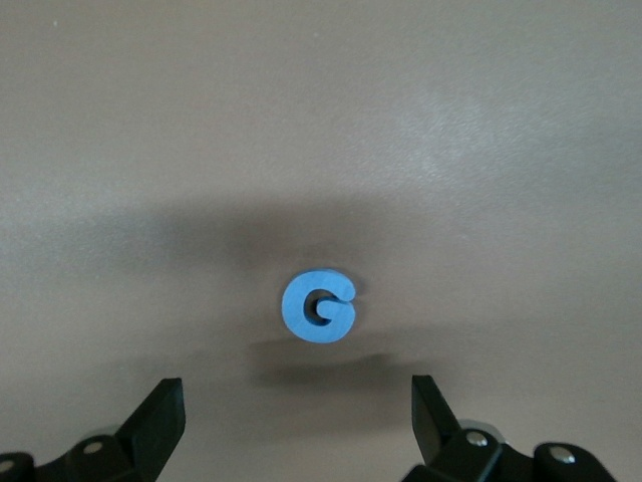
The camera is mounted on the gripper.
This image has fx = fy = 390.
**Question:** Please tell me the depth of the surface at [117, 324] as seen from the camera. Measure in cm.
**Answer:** Approximately 17.8 cm.

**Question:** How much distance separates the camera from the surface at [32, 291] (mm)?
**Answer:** About 179 mm from the camera.

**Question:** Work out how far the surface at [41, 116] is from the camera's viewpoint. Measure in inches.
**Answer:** 6.6 in.

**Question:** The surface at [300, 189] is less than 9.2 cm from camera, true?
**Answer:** No.

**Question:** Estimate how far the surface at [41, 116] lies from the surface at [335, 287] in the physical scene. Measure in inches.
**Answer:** Roughly 5.9 in.

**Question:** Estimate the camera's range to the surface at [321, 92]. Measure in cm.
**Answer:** I'd say 16.1 cm.

